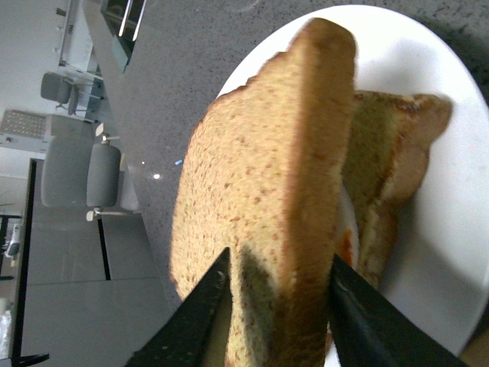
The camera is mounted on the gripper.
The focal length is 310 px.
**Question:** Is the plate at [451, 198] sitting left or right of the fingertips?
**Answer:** right

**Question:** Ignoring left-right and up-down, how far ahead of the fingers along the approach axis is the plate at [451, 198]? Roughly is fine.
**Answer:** Roughly 0.01 meters.

